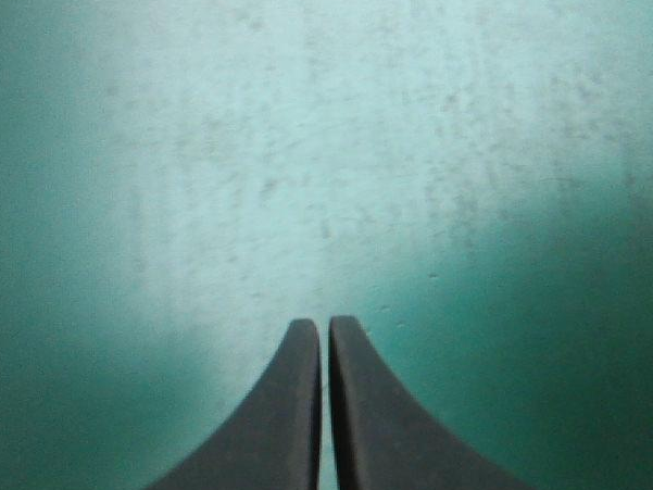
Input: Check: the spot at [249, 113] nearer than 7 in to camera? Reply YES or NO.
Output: NO
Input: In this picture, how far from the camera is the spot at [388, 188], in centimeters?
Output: Its depth is about 25.7 cm.
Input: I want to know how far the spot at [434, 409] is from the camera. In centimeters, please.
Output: The depth is 24.8 cm.
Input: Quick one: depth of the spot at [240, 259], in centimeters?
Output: Around 22.7 cm.
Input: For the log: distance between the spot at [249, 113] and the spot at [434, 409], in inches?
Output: Roughly 6.2 in in a straight line.
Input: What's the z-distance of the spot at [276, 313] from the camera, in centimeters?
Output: Somewhere near 22.9 cm.
